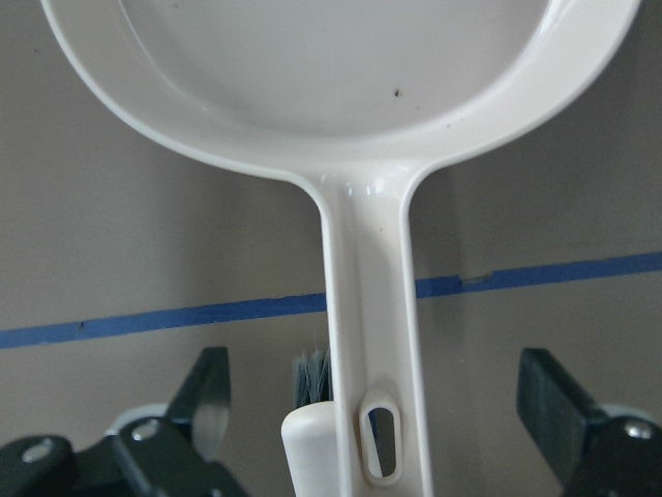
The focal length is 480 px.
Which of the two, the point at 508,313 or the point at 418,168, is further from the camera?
the point at 508,313

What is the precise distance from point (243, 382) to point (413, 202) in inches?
4.84

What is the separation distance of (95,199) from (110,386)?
0.307 ft

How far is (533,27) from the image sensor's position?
215 millimetres

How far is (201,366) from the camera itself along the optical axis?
0.125 metres

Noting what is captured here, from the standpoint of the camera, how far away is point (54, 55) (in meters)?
0.214

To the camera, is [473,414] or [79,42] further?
[473,414]

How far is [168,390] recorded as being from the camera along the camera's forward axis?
0.240 m

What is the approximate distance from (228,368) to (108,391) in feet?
0.436

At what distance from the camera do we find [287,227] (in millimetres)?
229

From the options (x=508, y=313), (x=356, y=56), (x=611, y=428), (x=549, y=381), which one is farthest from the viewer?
(x=508, y=313)

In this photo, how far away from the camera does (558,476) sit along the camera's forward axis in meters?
0.114

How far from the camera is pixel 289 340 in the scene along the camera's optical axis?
23.8cm

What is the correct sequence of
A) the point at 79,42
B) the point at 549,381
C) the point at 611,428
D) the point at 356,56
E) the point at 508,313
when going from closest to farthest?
1. the point at 611,428
2. the point at 549,381
3. the point at 79,42
4. the point at 356,56
5. the point at 508,313

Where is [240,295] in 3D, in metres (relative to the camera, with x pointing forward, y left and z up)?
(0.234, 0.047, -0.024)

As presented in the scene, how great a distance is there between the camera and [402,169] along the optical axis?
0.587 feet

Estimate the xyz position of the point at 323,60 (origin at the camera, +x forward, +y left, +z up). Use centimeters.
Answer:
(21.5, 0.6, 8.4)

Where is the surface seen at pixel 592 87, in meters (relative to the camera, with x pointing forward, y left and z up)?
(0.224, -0.121, 0.075)

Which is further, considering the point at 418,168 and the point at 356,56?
the point at 356,56

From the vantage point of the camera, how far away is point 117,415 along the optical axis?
0.242 metres

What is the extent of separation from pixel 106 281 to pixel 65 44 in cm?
10.8

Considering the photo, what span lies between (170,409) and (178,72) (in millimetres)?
161

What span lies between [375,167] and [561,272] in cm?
12.1
